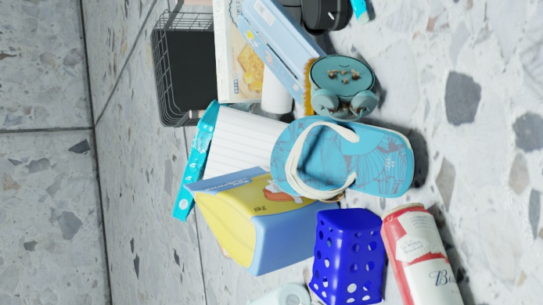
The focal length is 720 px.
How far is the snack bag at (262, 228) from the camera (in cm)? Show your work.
Opposite edges: (186, 186), (314, 245)
True size ≈ 22.0 cm
Size in the image = √((314 − 186)² + (245 − 186)²) = 141 px
Distance = focal length × true size ÷ size in the image = 720 × 22.0 ÷ 141 = 112.3 cm
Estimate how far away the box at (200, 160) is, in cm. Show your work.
Opposite edges: (237, 104), (173, 217)
True size ≈ 24.4 cm
Size in the image = √((237 − 173)² + (217 − 104)²) = 130 px
Distance = focal length × true size ÷ size in the image = 720 × 24.4 ÷ 130 = 135.1 cm
